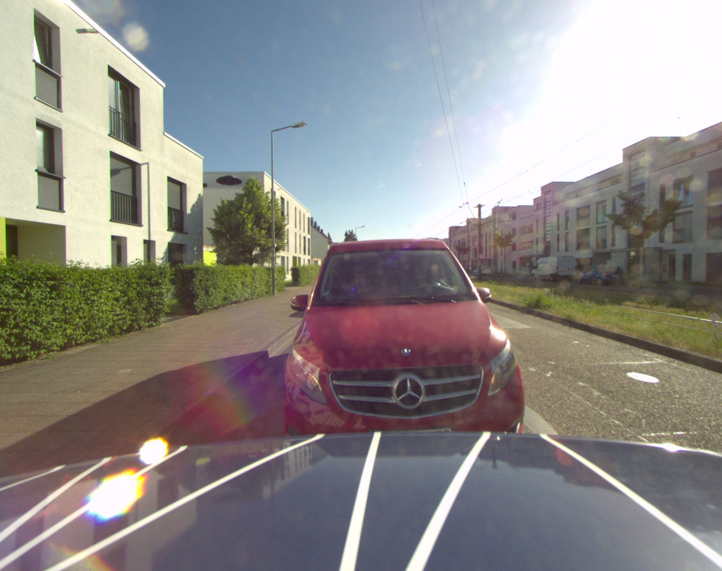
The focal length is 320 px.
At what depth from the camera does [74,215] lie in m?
9.92

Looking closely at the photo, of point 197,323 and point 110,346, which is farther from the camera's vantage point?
point 197,323

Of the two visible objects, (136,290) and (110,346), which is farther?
(136,290)

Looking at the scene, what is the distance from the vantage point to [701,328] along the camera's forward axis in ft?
25.5

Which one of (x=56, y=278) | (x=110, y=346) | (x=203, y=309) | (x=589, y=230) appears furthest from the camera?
(x=589, y=230)

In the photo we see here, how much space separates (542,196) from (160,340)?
2176 inches

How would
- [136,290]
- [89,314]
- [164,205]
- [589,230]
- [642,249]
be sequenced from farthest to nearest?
1. [589,230]
2. [642,249]
3. [164,205]
4. [136,290]
5. [89,314]

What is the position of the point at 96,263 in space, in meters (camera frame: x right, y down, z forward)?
(-8.35, -0.72, 10.75)

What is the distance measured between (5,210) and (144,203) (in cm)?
482

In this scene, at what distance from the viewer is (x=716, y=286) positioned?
19.7m

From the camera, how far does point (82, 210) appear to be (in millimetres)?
10183

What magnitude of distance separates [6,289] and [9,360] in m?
1.10

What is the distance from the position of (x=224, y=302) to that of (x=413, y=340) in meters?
10.8

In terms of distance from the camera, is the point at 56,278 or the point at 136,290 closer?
the point at 56,278

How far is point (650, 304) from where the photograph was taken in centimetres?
1087

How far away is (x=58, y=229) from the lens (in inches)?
374

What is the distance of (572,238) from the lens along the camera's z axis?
3926 centimetres

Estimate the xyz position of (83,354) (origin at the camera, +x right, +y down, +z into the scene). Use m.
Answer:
(-5.01, 1.24, 6.25)

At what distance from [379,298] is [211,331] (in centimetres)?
470

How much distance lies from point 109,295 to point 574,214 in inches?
1815

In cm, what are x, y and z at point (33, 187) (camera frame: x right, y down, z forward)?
(-845, -257, 879)

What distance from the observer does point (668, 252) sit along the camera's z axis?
90.6 ft

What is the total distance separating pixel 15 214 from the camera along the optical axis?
27.5 feet
